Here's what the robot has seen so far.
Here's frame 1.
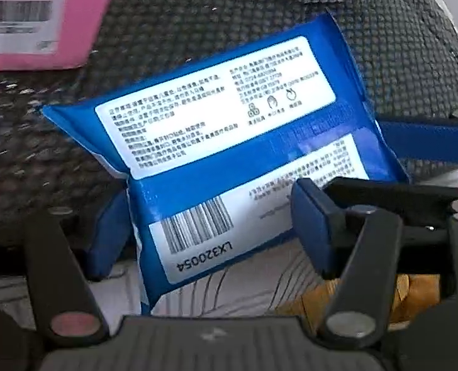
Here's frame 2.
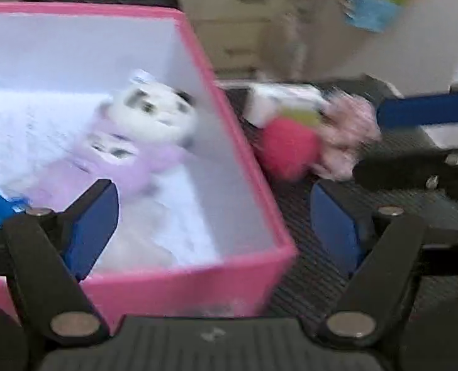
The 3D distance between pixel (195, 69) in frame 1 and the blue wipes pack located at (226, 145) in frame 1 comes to 30 millimetres.
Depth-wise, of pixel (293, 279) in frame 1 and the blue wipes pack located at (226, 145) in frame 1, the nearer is the blue wipes pack located at (226, 145) in frame 1.
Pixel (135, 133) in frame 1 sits 159 millimetres from the camera.
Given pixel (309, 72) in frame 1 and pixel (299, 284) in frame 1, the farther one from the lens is pixel (299, 284) in frame 1.
